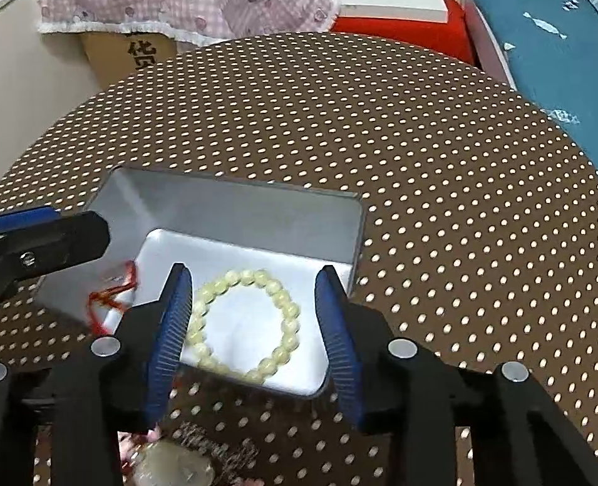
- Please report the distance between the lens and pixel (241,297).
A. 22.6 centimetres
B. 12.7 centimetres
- A. 22.6 centimetres
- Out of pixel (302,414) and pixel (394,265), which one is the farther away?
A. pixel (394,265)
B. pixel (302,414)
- A. pixel (394,265)
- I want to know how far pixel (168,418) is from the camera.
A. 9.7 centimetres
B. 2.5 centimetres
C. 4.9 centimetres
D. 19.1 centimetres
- D. 19.1 centimetres
